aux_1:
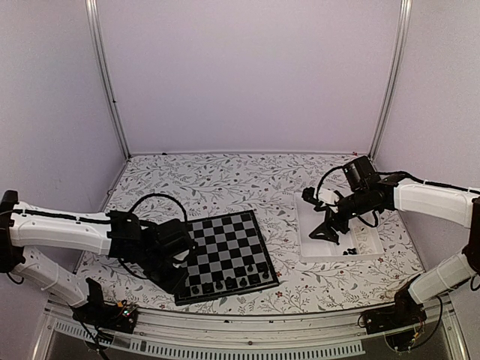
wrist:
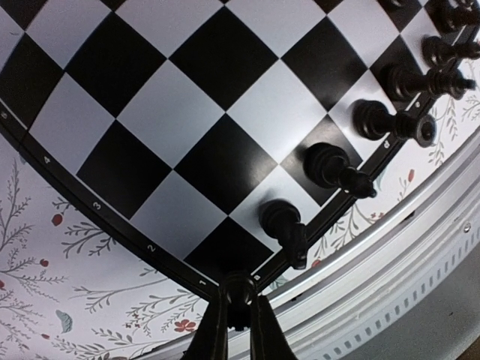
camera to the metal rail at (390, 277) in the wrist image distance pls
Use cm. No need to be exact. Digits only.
17

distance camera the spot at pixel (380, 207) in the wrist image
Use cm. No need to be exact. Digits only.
15

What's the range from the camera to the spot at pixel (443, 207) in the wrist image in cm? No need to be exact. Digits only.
16

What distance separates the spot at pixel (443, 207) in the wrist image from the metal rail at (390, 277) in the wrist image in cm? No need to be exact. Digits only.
7

